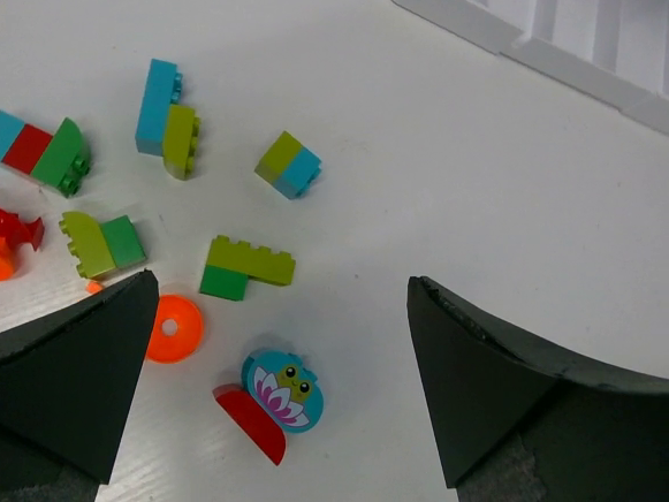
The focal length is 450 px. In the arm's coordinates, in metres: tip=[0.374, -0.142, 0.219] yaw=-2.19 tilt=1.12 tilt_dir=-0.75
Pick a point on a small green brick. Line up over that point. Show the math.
Small green brick: at (225, 283)
Where the gripper would land: (223, 307)
Error right in the picture ≈ -0.002 m
Error up in the picture ≈ 0.015 m
Picture right, in the arm's axes = (cos(yaw), sin(yaw)) = (cos(-2.19), sin(-2.19)) = (-0.580, -0.814)
Picture up, in the arm's axes = (-sin(yaw), cos(yaw)) = (0.814, -0.580)
Move = error right * picture right + error up * picture up = -0.002 * (-0.580, -0.814) + 0.015 * (0.814, -0.580) = (0.013, -0.007) m
Target = tip + move = (0.374, -0.142) + (0.013, -0.007) = (0.387, -0.149) m
Distance to move = sqrt(0.013^2 + (-0.007)^2) = 0.015 m
Lined up before the move (within 0.02 m)? 0.015 < 0.02, so yes
